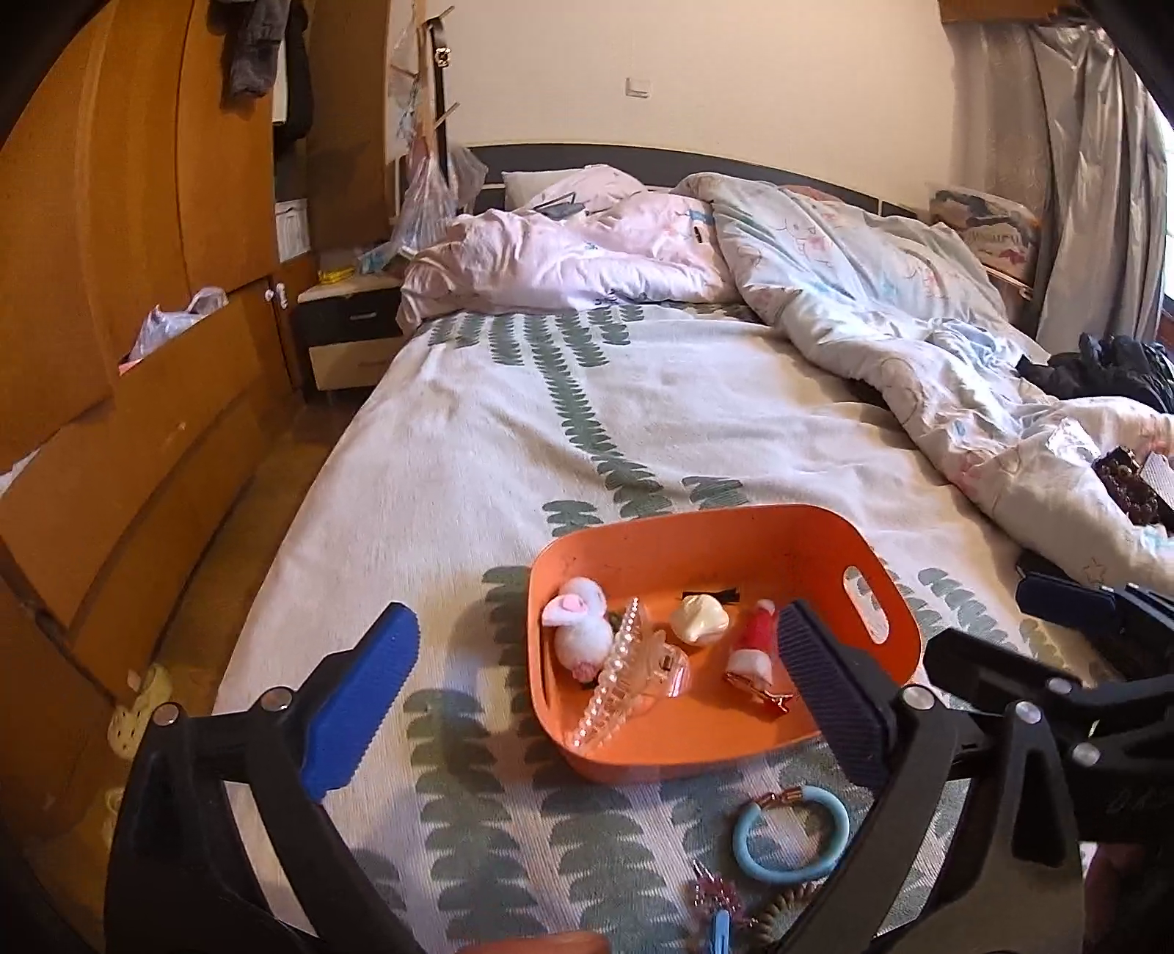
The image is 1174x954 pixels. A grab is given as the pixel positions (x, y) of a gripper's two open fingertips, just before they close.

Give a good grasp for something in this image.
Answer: [[671, 604], [718, 658]]

